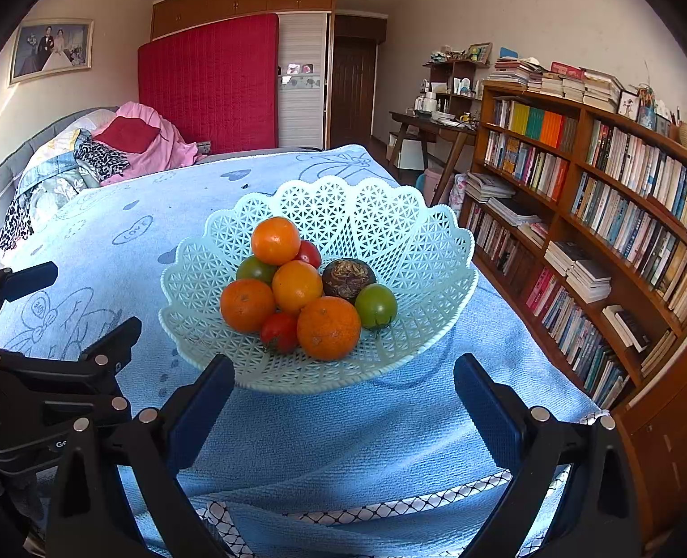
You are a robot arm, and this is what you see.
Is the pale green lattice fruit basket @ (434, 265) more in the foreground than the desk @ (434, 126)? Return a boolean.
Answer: True
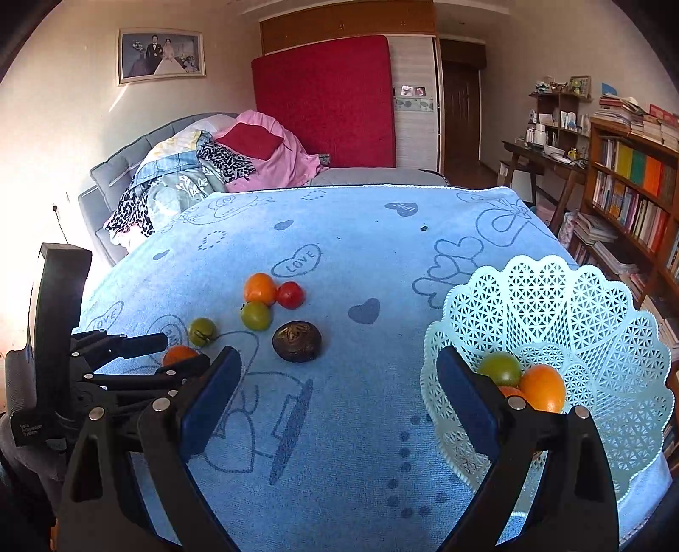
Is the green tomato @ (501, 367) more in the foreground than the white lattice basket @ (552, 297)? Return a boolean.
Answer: True
